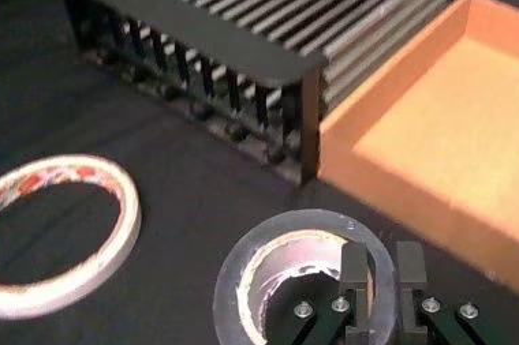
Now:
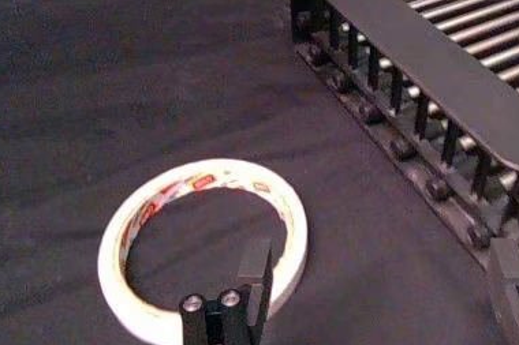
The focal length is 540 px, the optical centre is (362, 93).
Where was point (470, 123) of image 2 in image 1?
[236, 65]
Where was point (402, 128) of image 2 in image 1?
[195, 95]
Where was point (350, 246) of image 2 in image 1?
[176, 193]
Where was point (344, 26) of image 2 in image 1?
[125, 27]
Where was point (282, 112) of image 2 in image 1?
[87, 111]
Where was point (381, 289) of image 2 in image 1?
[209, 214]
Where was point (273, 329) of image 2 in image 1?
[126, 275]
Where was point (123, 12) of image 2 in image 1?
out of view
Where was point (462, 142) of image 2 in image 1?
[246, 93]
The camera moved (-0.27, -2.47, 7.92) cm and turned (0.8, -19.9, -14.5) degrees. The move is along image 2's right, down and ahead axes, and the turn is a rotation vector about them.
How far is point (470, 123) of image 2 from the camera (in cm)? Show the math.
Match in image 1: (236, 65)
Lens distortion: small
With the camera's turn undone = (236, 65) rotated by (-0.8, 19.9, 14.5) degrees = (434, 66)
Shift in y = 66 - 123 = -57 px
Pixels from centre = 66 - 93 = -27 px
Depth = (focal length * move down - pixels from centre * move ahead) / shift = (540 * (-2.47) - (-27) * 7.92) / (-57) = (-1333.8 - (-213.84)) / (-57) = -1119.96 / (-57) = 19.6 cm
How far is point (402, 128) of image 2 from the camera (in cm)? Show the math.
Match in image 1: (195, 95)
Lens distortion: small
With the camera's turn undone = (195, 95) rotated by (-0.8, 19.9, 14.5) degrees = (389, 85)
Shift in y = 85 - 128 = -43 px
Pixels from centre = 85 - 93 = -8 px
Depth = (focal length * move down - pixels from centre * move ahead) / shift = (540 * (-2.47) - (-8) * 7.92) / (-43) = (-1333.8 - (-63.36)) / (-43) = -1270.44 / (-43) = 29.5 cm
